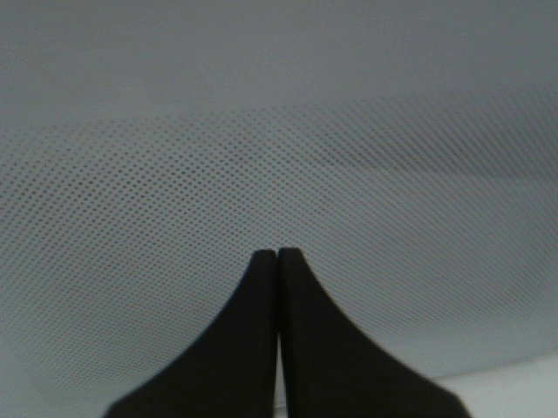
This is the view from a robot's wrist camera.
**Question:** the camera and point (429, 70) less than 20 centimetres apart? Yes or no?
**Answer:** No.

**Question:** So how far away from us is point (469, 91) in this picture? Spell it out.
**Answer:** Twenty-six centimetres.

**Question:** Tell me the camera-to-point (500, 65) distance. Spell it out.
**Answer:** Twenty-six centimetres.

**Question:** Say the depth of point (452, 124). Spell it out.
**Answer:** Twenty-seven centimetres.

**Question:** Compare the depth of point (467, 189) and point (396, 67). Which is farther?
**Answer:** Point (467, 189).

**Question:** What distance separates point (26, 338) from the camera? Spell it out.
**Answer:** Twenty-six centimetres.

